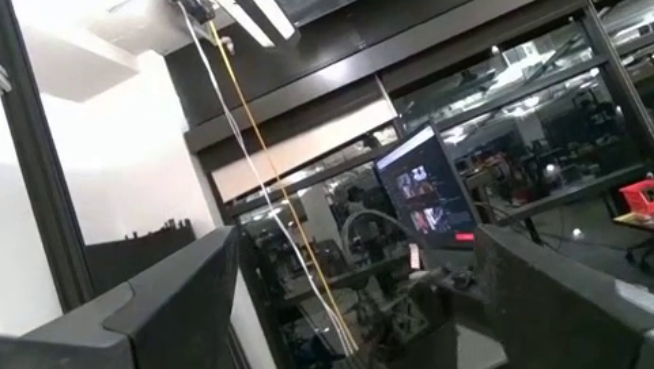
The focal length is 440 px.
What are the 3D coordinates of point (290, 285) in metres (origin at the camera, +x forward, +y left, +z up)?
(3.710, 0.307, -0.838)

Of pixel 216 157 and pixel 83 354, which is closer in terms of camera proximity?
pixel 83 354

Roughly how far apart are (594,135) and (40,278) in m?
4.097

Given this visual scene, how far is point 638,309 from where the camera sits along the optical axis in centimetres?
6.6

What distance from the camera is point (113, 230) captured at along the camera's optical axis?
3.258 metres

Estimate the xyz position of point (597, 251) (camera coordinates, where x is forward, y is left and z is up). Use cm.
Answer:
(357.5, -217.2, -53.4)

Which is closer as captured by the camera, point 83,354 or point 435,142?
point 83,354

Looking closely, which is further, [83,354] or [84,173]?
[84,173]

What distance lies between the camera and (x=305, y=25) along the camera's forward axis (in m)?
3.546

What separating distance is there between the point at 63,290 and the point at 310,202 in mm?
3186

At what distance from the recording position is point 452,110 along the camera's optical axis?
11.986 feet

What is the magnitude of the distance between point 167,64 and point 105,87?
540mm

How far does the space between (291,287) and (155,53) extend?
226.0cm

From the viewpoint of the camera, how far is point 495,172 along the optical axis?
3.677 m

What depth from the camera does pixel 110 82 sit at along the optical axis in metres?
3.513

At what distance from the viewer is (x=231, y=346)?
3194mm

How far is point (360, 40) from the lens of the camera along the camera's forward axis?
3499 mm

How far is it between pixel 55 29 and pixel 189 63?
1.030 meters

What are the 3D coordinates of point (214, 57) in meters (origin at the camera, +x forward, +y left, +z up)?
(3.598, 0.937, 1.051)

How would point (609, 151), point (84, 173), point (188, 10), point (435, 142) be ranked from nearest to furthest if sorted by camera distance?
point (435, 142) < point (188, 10) < point (84, 173) < point (609, 151)

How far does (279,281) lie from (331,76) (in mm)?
1737

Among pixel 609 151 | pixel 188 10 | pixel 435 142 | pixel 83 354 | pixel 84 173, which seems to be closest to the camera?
pixel 83 354

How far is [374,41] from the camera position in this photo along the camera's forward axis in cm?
348.9
